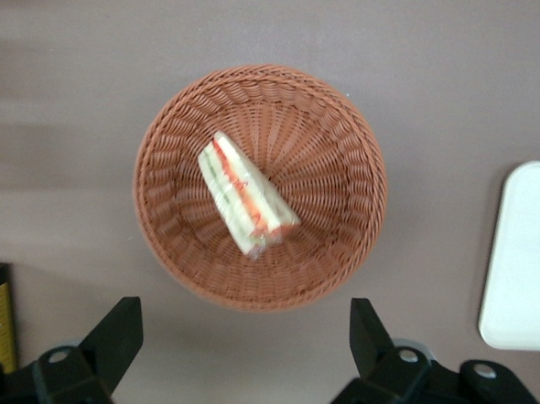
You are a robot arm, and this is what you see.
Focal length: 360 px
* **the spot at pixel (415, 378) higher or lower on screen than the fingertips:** Lower.
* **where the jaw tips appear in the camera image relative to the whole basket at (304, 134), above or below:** Below.
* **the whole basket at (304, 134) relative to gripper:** Right: 5 centimeters; up: 7 centimeters; forward: 28 centimeters.
